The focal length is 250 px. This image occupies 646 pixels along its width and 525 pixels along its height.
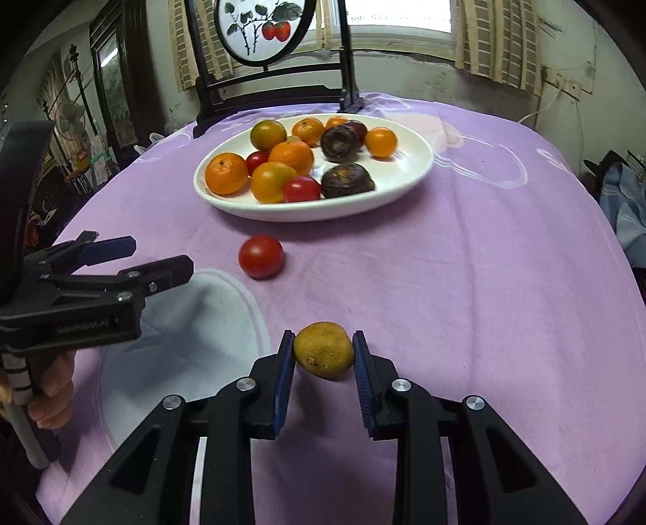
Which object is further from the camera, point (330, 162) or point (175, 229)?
point (330, 162)

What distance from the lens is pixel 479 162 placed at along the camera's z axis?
244mm

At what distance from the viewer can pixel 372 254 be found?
0.18 m

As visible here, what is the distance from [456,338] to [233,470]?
0.13 metres

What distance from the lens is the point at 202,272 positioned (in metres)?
0.18

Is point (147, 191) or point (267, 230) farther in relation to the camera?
point (147, 191)

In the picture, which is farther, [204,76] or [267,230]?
[204,76]

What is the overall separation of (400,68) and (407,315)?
3.443 feet

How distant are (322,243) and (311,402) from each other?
0.376 feet

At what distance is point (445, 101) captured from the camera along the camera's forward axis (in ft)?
2.45

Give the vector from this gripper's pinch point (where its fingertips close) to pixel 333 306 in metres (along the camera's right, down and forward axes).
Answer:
(0.005, -0.017, 0.024)

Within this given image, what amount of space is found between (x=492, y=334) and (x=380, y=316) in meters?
0.07

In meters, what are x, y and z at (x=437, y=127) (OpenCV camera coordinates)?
(0.173, -0.227, 0.305)

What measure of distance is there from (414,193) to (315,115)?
0.702ft

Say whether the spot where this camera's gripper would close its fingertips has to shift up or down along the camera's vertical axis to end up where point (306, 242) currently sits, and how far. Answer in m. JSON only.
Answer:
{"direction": "up", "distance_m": 0.062}

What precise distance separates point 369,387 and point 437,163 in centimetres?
26.2

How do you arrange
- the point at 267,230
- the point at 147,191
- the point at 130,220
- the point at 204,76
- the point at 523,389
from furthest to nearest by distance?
the point at 204,76, the point at 147,191, the point at 130,220, the point at 267,230, the point at 523,389

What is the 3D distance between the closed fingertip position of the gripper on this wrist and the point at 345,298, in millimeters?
37

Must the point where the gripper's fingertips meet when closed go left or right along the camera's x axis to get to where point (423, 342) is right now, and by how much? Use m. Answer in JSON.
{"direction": "right", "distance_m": 0.056}

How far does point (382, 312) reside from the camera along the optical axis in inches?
5.80

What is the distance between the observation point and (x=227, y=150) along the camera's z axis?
27.8 centimetres

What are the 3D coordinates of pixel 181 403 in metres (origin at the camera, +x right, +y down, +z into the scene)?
(-0.046, 0.041, 0.062)

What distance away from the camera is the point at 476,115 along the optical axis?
14.18 inches

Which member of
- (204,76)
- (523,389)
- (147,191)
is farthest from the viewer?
(204,76)

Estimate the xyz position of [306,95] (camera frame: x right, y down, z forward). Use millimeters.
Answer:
(-35, -354, 396)

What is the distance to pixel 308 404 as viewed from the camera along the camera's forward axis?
11.7 cm

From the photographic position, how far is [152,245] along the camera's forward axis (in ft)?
0.70
